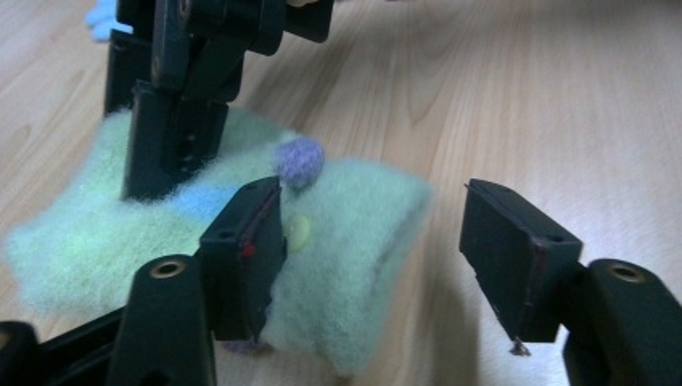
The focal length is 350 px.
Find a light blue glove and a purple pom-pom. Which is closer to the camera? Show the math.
Light blue glove: at (100, 18), depth ≈ 25.8 cm
Purple pom-pom: at (299, 164), depth ≈ 11.8 cm
Comparison: 11.8 < 25.8
Closer to the camera: purple pom-pom
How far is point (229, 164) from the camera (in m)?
0.10
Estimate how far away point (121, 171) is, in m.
0.12
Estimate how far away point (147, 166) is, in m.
0.10
